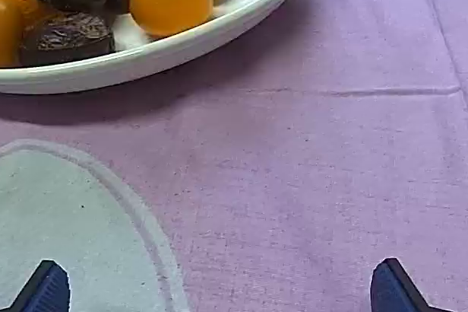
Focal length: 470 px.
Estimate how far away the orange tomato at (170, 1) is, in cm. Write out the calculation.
Real size ≈ 3.8 cm
Endpoints: (130, 1), (213, 1)
Size in pixels = 213 - 130 = 83 px
Depth = focal length · real size / size in pixels = 470 · 3.8 / 83 = 21.5 cm
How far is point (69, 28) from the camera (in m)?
0.191
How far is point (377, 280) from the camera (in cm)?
11.2
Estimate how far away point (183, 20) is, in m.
0.207
